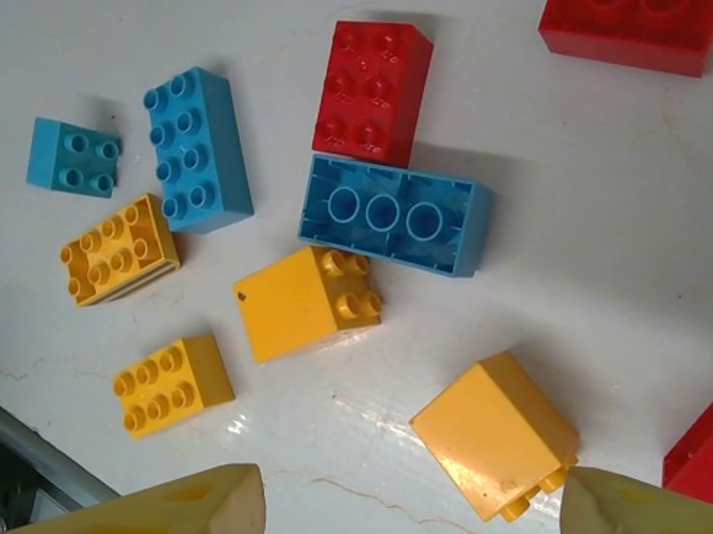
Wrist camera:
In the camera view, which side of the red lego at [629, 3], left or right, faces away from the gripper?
right
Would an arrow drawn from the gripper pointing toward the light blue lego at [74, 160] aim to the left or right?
left
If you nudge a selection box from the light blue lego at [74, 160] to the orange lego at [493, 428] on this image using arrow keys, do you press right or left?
right
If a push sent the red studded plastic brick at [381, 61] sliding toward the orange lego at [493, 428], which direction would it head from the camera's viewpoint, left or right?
right
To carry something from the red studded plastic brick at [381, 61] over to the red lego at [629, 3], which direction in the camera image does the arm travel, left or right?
right
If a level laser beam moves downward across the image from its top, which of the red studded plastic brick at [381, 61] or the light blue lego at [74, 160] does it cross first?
the red studded plastic brick
